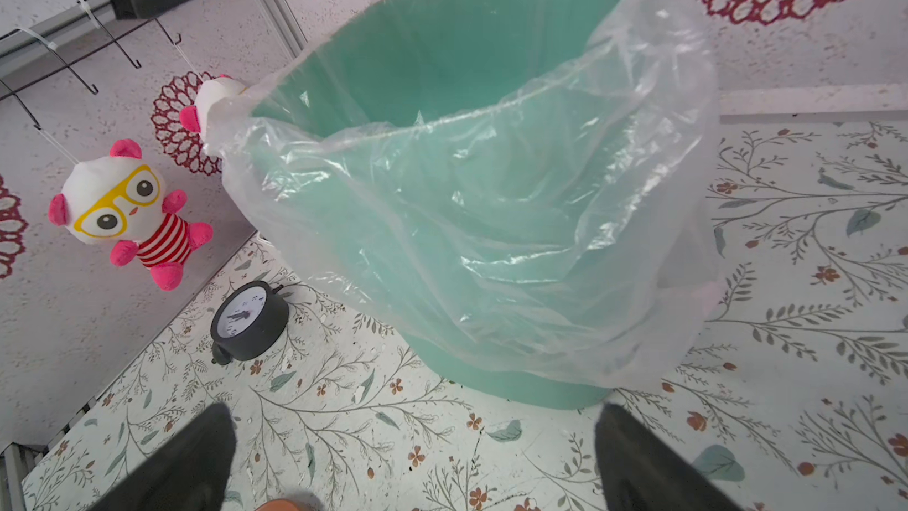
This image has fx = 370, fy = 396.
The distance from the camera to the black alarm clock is 45 centimetres.
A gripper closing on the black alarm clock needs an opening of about 10 centimetres.
